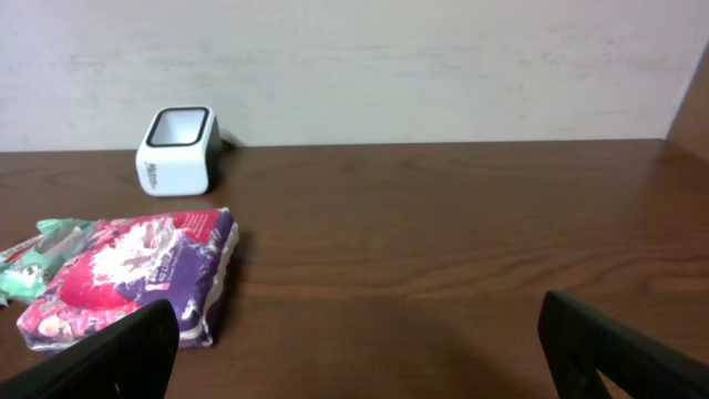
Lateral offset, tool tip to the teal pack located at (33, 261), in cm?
left 26.4 centimeters
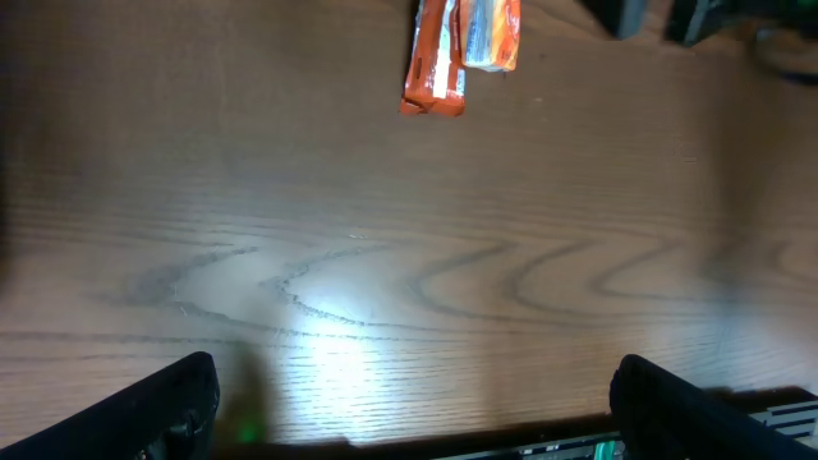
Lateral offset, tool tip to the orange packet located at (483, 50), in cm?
right 5.1 centimeters
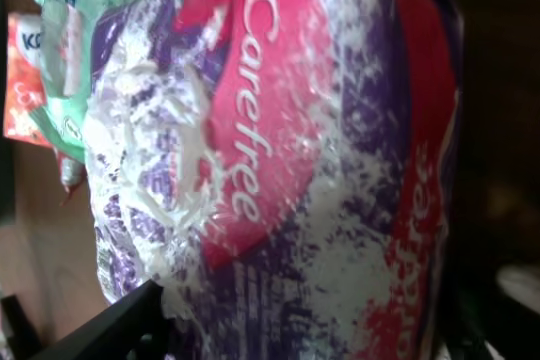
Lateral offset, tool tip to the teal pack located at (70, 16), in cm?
left 10.2 centimeters
